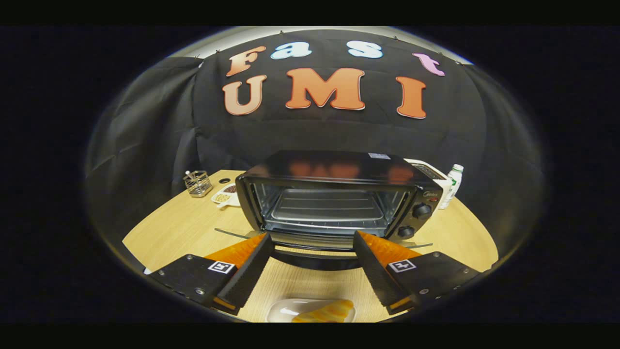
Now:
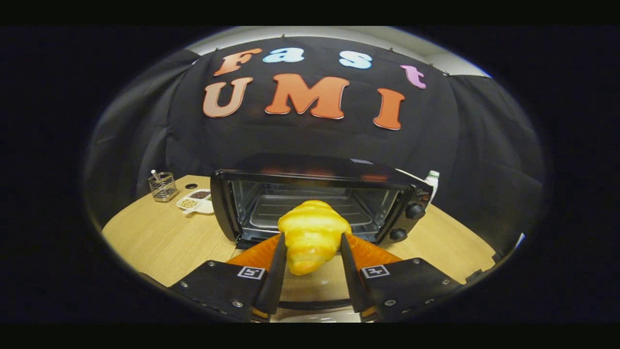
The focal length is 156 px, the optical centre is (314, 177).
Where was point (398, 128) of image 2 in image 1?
[424, 117]
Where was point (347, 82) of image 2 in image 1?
[362, 72]
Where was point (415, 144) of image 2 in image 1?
[441, 133]
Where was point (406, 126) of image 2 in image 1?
[431, 115]
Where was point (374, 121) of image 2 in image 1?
[397, 111]
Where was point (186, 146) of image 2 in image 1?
[215, 143]
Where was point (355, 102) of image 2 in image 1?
[374, 91]
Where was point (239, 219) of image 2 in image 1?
[262, 213]
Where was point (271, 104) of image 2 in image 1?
[291, 99]
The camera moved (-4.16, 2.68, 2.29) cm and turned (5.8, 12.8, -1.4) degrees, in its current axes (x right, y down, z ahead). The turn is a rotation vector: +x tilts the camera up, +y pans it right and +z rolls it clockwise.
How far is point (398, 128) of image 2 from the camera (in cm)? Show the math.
Same point in image 1: (424, 117)
Lens distortion: too large to triangulate
Depth ≈ 73.7 cm
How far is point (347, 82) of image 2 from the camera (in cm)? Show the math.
Same point in image 1: (362, 72)
Lens distortion: too large to triangulate
Depth ≈ 66.0 cm
